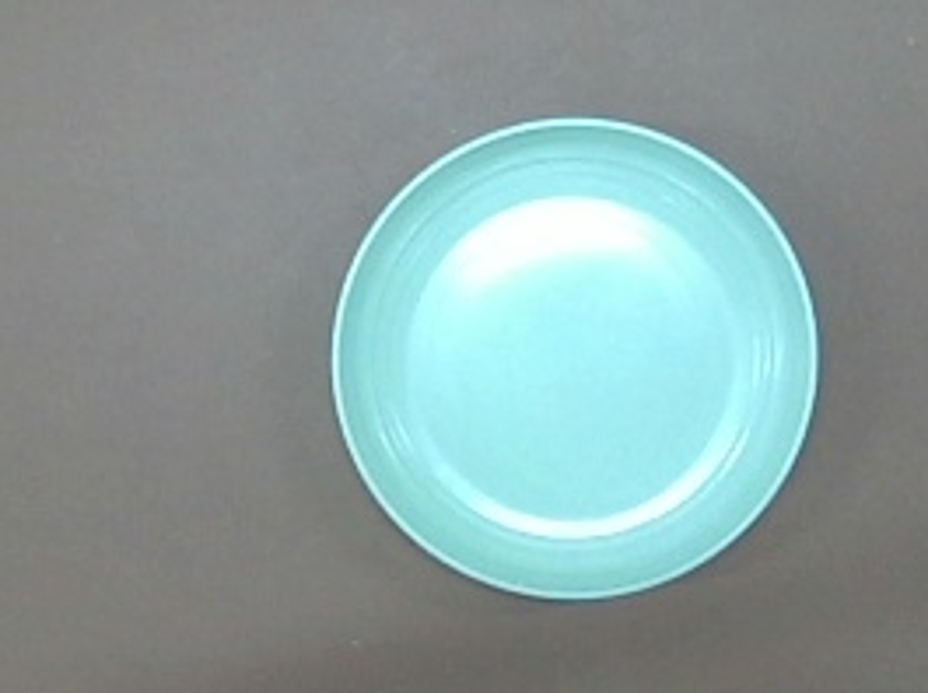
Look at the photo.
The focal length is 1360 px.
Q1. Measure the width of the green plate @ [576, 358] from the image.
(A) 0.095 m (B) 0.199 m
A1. B

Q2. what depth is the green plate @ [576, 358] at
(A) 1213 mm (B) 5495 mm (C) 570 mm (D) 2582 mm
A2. C

